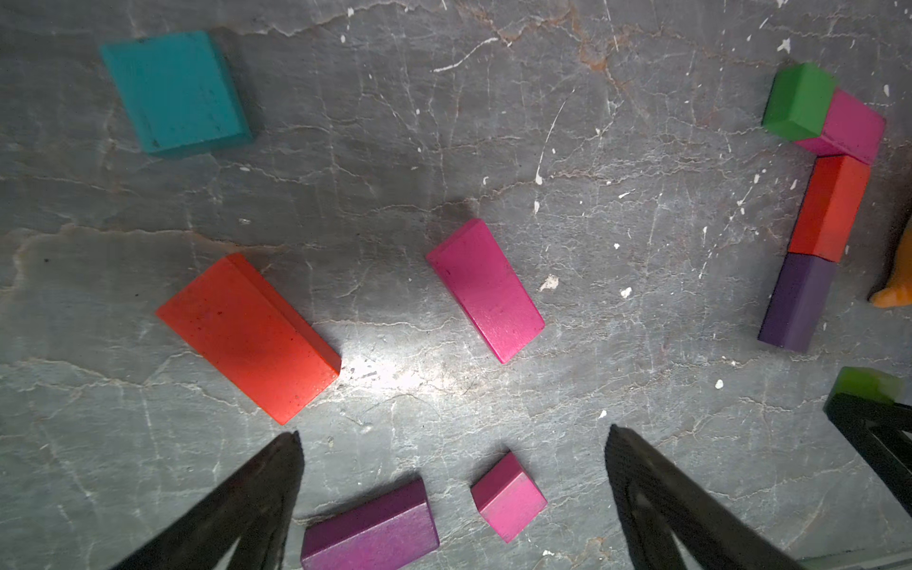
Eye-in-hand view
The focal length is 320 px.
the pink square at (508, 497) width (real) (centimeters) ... 3.0
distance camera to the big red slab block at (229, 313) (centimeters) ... 11.6
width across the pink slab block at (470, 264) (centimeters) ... 2.8
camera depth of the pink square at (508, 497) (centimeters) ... 16.7
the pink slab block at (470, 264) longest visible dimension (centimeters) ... 6.1
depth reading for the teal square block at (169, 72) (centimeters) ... 10.0
